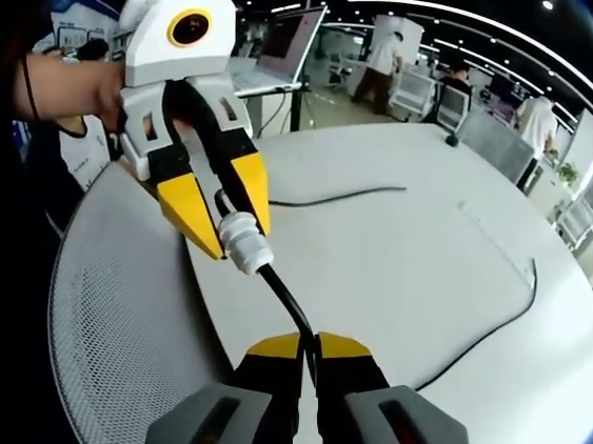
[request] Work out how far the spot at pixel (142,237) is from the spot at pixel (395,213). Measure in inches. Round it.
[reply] My estimate is 17 inches.
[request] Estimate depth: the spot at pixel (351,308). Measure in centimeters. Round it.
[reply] It's about 27 centimeters away.
